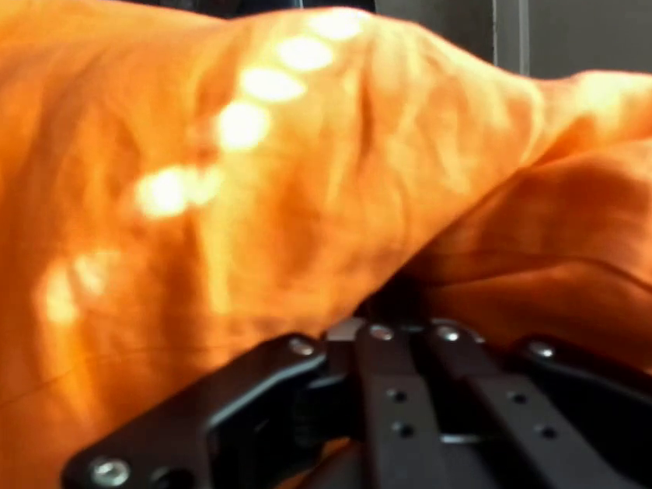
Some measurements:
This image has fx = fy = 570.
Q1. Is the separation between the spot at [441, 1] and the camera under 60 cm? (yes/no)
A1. no

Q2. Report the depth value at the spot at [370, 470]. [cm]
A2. ~7.9 cm

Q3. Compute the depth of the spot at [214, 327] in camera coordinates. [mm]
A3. ~119 mm

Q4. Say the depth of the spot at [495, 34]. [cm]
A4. ~113.6 cm

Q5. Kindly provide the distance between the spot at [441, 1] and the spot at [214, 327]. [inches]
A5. ~44.7 in

